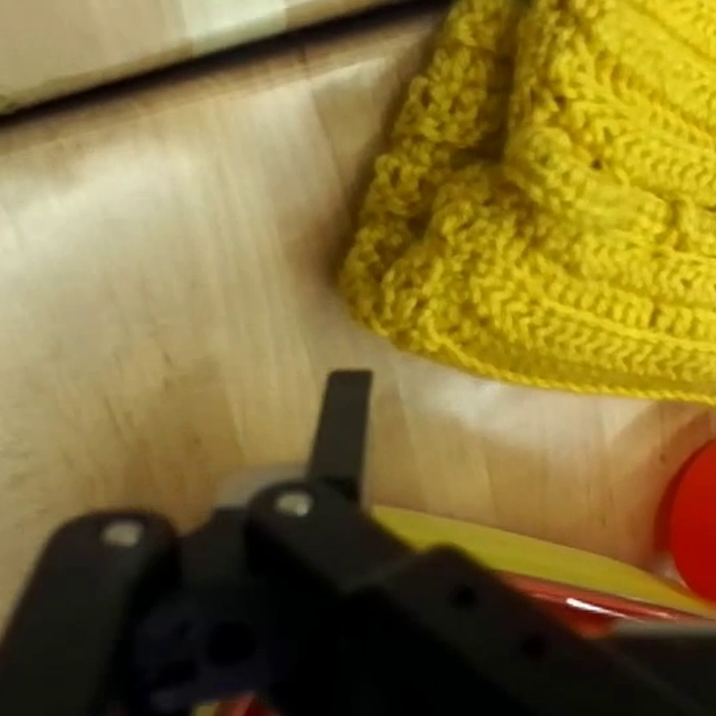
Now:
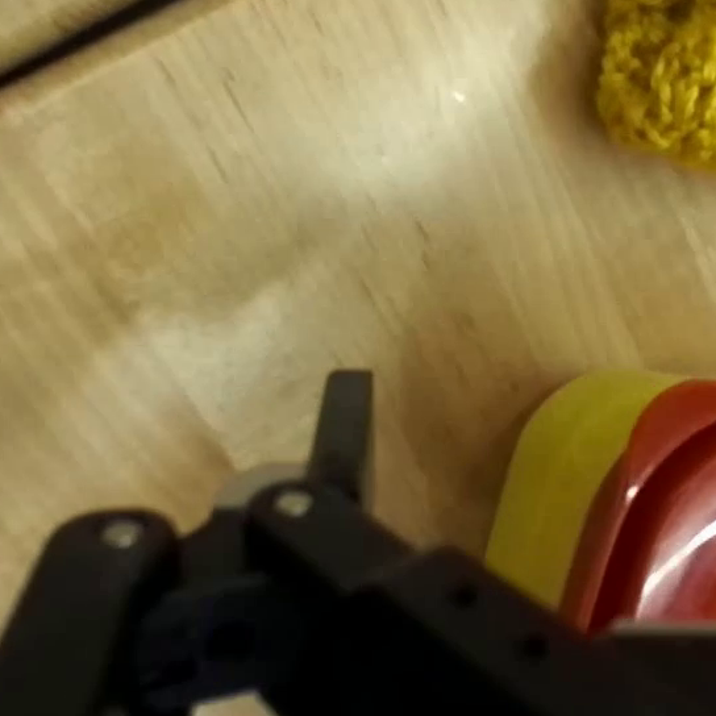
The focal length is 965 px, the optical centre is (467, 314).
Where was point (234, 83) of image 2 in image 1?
[20, 216]
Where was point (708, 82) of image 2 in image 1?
[424, 297]
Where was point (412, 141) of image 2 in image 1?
[175, 284]
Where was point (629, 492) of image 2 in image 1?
hidden
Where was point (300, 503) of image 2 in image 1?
on the gripper
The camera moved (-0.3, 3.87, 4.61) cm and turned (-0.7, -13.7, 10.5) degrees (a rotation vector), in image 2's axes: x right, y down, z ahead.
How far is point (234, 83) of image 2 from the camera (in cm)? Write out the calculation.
In image 1: (20, 216)
Lens distortion: small
With the camera's turn undone = (20, 216) rotated by (0.7, 13.7, -10.5) degrees = (265, 269)
Disparity in y = 269 - 83 = 186 px
Pixels from centre = 269 - 314 = -45 px
Depth = (focal length * move down - pixels from centre * move ahead) / disparity = (965 * 3.87 - (-45) * 4.61) / 186 = (3734.55 - (-207.45)) / 186 = 3942 / 186 = 21.2 cm
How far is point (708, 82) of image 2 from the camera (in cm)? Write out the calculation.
In image 1: (424, 297)
Lens distortion: small
With the camera's turn undone = (424, 297) rotated by (0.7, 13.7, -10.5) degrees = (652, 272)
Disparity in y = 272 - 82 = 190 px
Pixels from centre = 272 - 314 = -42 px
Depth = (focal length * move down - pixels from centre * move ahead) / disparity = (965 * 3.87 - (-42) * 4.61) / 190 = (3734.55 - (-193.62)) / 190 = 3928.17 / 190 = 20.7 cm
